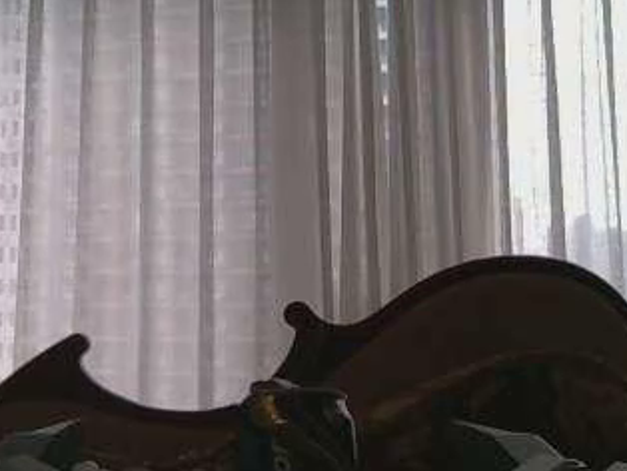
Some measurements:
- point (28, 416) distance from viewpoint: 1.76 m
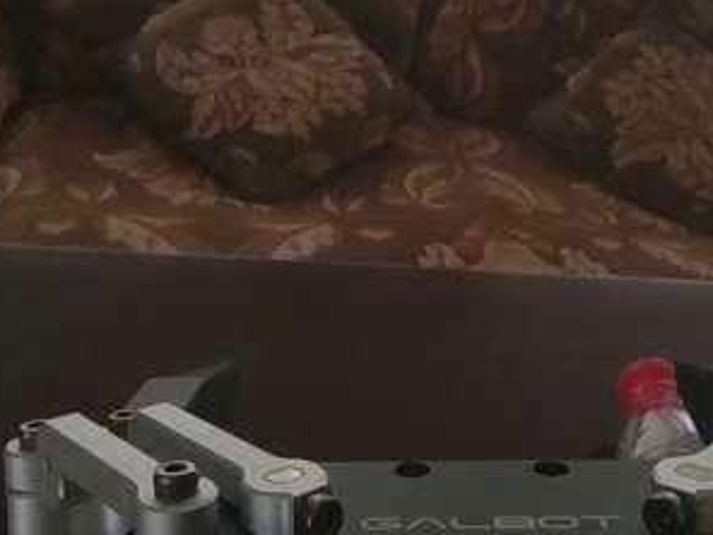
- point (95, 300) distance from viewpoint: 0.51 m
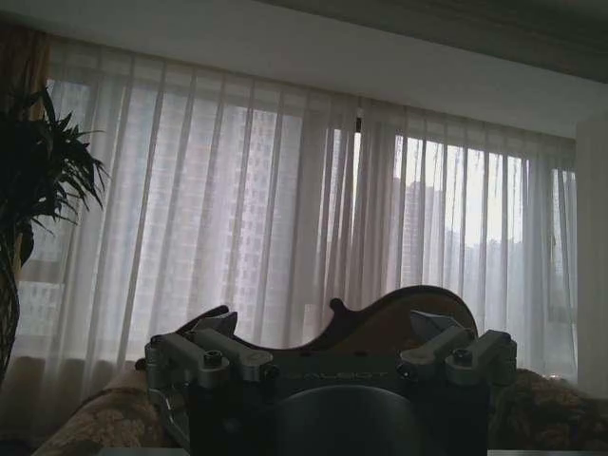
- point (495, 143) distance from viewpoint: 2.80 m
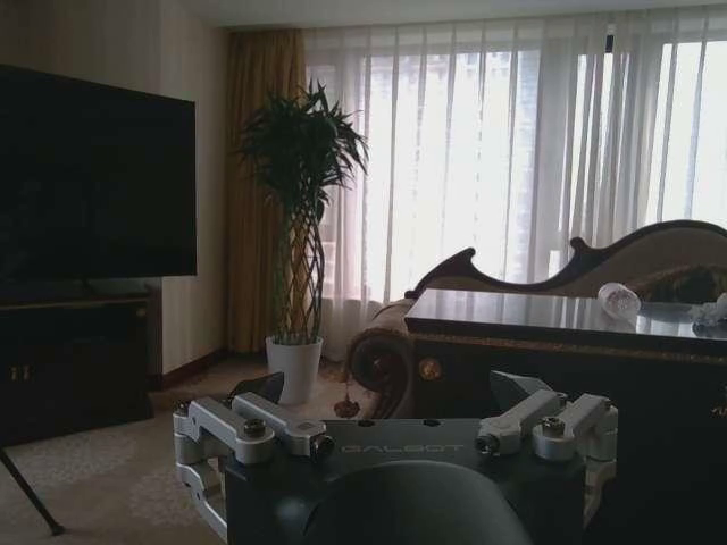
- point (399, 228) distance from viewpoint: 2.99 m
